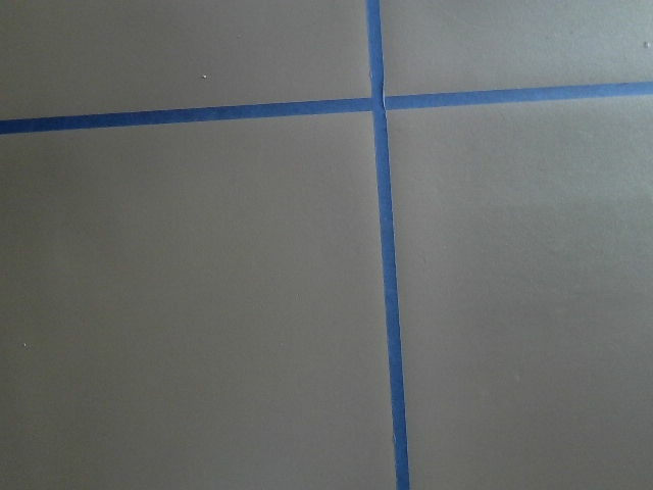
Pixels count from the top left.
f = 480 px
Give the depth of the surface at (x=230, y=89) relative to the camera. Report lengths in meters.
~0.357 metres

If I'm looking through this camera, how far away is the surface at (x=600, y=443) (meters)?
~0.373 metres

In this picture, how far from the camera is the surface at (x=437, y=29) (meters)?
~0.359 metres

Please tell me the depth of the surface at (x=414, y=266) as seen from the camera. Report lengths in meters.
~0.365 metres

